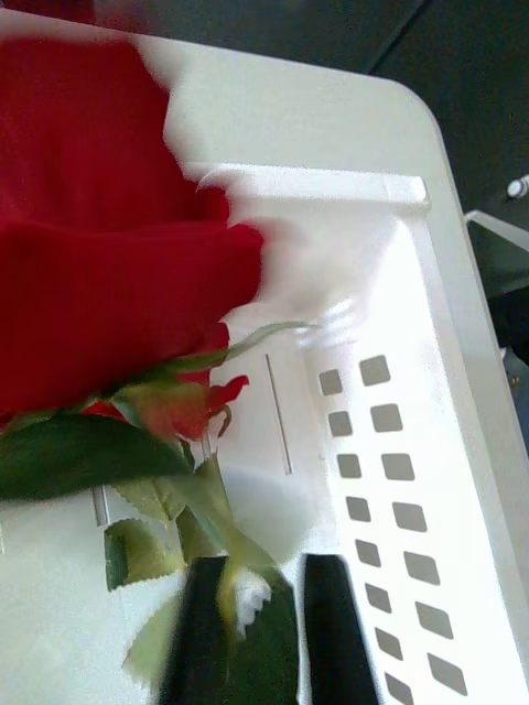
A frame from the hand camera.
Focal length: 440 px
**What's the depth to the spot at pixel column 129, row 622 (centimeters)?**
21.3

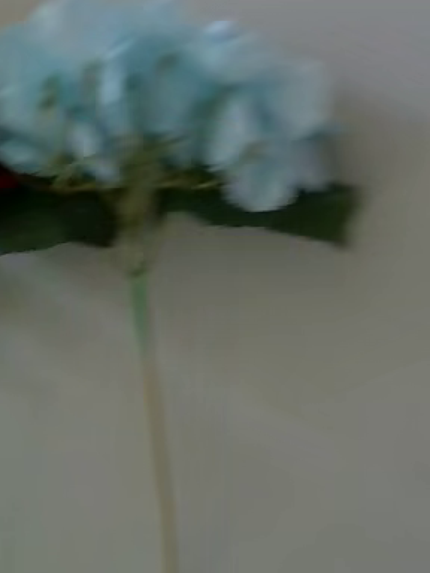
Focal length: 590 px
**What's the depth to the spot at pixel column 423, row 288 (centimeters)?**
26.0

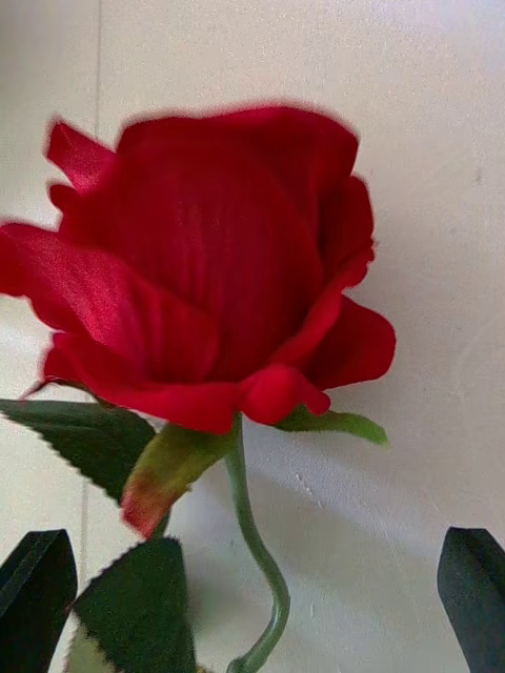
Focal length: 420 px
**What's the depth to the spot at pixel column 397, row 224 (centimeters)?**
12.3

